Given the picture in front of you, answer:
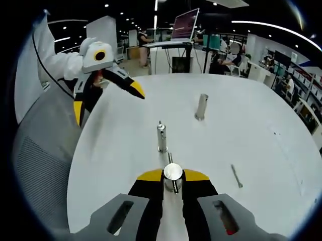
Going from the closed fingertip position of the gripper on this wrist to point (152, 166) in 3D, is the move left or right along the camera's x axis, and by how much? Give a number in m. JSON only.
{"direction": "left", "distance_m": 0.031}

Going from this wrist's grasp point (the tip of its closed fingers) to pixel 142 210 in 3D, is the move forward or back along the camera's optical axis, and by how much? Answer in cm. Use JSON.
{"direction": "back", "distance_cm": 8.2}

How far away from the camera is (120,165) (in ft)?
0.575

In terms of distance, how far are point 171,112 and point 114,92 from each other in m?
0.270

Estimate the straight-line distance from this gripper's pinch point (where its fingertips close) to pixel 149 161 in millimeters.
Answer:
70

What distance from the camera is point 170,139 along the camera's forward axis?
0.221 m

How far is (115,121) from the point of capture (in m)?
0.262

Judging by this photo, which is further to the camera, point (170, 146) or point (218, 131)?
point (218, 131)

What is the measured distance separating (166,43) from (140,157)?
1.801 ft

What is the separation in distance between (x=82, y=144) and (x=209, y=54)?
88.08 inches

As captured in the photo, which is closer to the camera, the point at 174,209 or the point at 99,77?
the point at 174,209

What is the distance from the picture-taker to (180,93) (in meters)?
0.367

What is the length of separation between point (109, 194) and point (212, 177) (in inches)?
7.09

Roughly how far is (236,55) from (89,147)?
102.49 inches

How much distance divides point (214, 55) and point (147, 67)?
2.300m

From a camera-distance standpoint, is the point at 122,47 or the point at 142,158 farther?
the point at 122,47

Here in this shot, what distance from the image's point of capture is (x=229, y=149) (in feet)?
0.649

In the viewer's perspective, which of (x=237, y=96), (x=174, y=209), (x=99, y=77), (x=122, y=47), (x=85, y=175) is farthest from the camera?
(x=122, y=47)

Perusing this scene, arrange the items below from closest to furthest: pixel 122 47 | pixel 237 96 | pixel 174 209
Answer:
pixel 174 209 → pixel 237 96 → pixel 122 47

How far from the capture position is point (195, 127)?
24.5 centimetres

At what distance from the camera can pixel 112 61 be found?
0.196 m

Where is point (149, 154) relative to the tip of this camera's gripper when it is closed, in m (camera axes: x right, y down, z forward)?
(-0.039, -0.003, 0.071)

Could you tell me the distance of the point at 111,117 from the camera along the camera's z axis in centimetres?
27.5

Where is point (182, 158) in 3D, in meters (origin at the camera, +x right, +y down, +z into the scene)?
(0.027, 0.065, 0.189)

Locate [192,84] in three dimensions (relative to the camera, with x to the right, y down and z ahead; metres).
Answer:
(0.104, -0.164, 0.425)

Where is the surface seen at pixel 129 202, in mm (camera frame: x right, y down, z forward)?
(-24, 50, 50)

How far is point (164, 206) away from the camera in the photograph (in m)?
0.126
